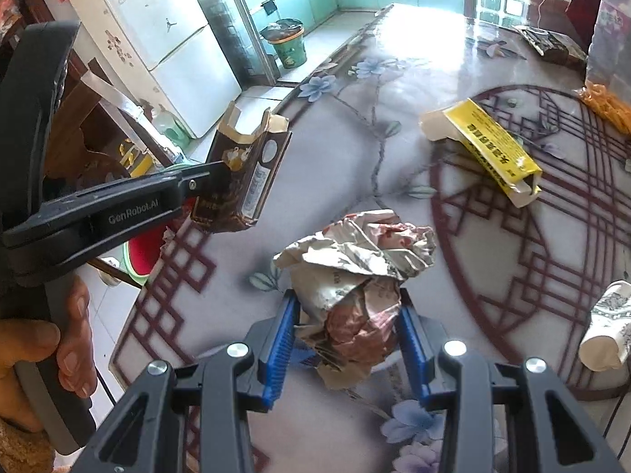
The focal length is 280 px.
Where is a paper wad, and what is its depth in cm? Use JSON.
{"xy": [349, 269], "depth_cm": 10.8}
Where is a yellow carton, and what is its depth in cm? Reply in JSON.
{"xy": [463, 122], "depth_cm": 24.7}
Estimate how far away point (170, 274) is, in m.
0.276
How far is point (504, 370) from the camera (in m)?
0.071
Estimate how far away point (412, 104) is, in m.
0.330
